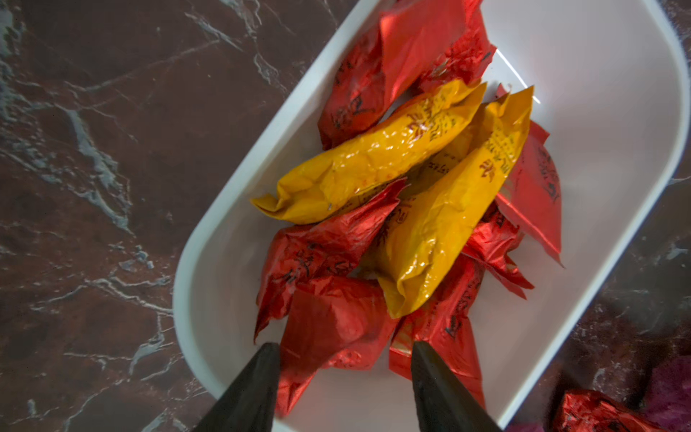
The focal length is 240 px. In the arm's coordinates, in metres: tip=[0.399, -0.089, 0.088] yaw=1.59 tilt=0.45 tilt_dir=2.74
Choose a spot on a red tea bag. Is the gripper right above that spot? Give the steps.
Red tea bag: at (322, 249)
Where the gripper would land: (345, 351)
Gap right in the image: about -0.007 m
Gap up in the image: about 0.035 m
Image right, in the arm's axes = (cos(yaw), sin(yaw)) = (cos(1.59), sin(1.59)) = (-0.019, 1.000)
Image up, in the arm's axes = (-sin(yaw), cos(yaw)) = (-1.000, -0.019)
Move = gap right * image right + gap up * image up = -0.007 * (-0.019, 1.000) + 0.035 * (-1.000, -0.019) = (-0.035, -0.008) m
Goal = tip + move = (0.399, -0.089) + (-0.035, -0.008) = (0.364, -0.097) m
Distance to move = sqrt((-0.035)^2 + (-0.008)^2) = 0.036 m
Lined up (within 0.02 m)? 0.036 >= 0.02, so no
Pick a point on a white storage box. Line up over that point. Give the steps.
White storage box: at (598, 54)
Where the gripper would land: (345, 351)
Gap right in the image: about 0.150 m
Gap up in the image: about 0.131 m
Image right, in the arm's axes = (cos(yaw), sin(yaw)) = (cos(1.59), sin(1.59)) = (-0.019, 1.000)
Image up, in the arm's axes = (-sin(yaw), cos(yaw)) = (-1.000, -0.019)
Move = gap right * image right + gap up * image up = 0.150 * (-0.019, 1.000) + 0.131 * (-1.000, -0.019) = (-0.134, 0.148) m
Goal = tip + move = (0.399, -0.089) + (-0.134, 0.148) = (0.265, 0.059) m
Distance to move = sqrt((-0.134)^2 + 0.148^2) = 0.200 m
Lined up before the move (within 0.02 m)? 0.200 >= 0.02, so no
